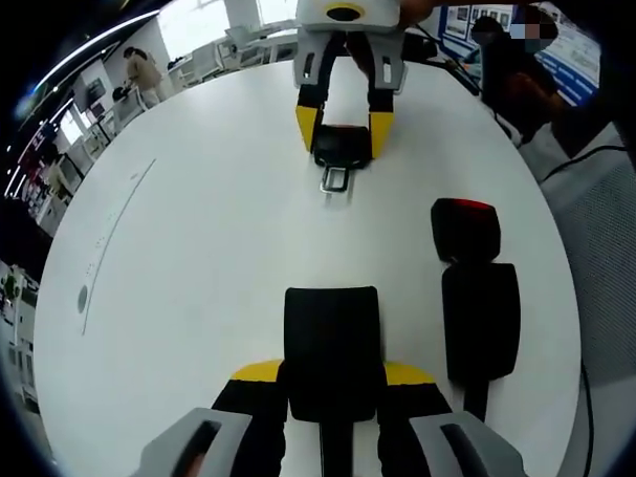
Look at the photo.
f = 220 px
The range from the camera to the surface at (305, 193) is 7.9 inches.
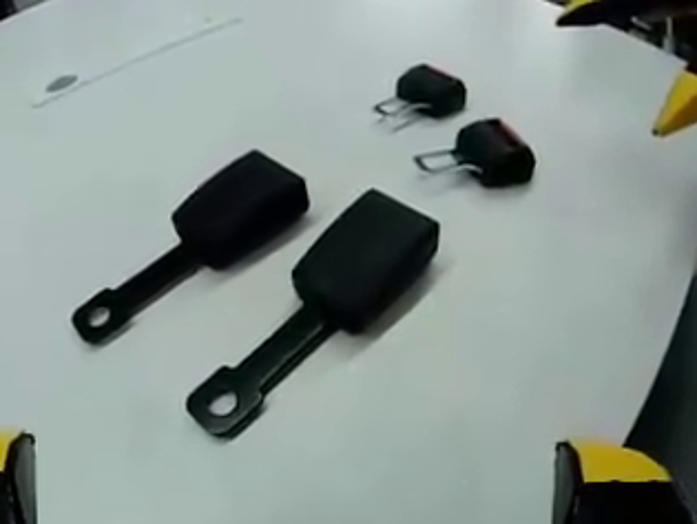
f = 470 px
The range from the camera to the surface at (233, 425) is 7.8 inches.
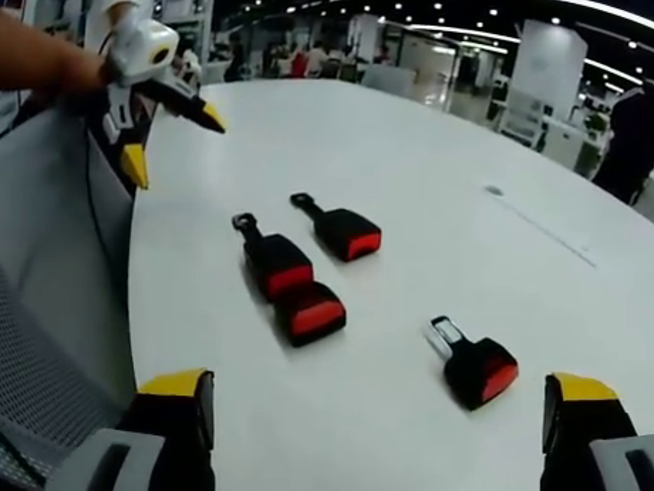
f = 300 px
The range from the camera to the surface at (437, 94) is 190.1 inches.
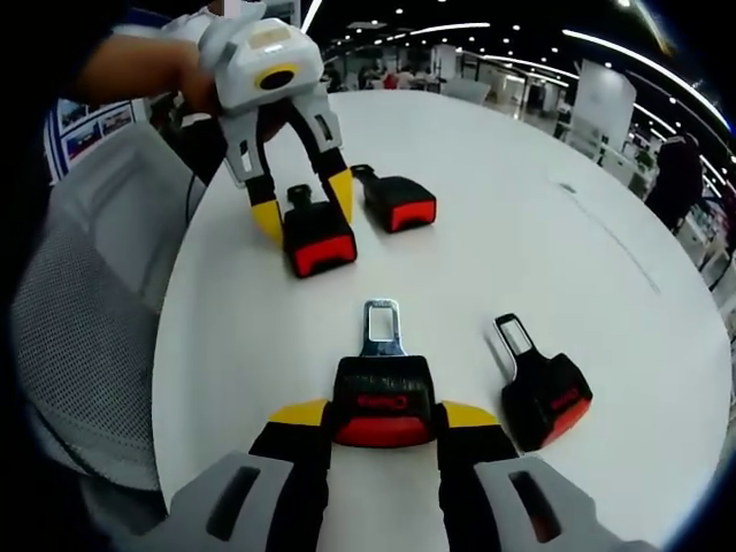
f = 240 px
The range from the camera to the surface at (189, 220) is 11.0 inches.
